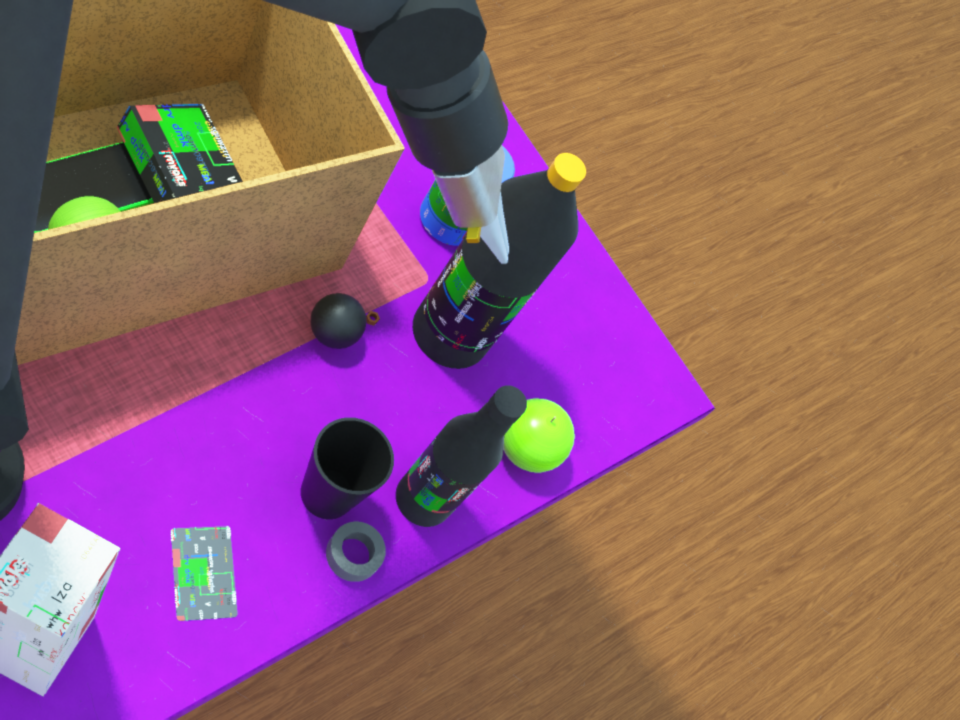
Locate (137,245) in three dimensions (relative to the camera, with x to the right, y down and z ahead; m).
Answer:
(-0.292, -0.098, 1.085)

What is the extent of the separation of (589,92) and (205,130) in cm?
143.9

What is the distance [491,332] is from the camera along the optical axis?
1.283m

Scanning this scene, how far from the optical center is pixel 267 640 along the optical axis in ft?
3.755

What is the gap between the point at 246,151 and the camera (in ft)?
4.503

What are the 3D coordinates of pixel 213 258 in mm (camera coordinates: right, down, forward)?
(-247, -94, 1179)

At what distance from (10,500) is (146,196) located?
35.9cm

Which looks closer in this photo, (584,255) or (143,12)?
(143,12)

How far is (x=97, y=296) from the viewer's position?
44.58 inches

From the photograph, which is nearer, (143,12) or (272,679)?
(143,12)

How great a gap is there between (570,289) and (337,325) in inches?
12.36

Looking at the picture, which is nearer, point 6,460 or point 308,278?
point 6,460

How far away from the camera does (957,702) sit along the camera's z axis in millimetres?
2267

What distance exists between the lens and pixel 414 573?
1225 millimetres

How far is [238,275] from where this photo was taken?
123.9 centimetres

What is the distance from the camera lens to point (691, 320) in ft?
8.030

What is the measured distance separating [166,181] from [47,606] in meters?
0.493
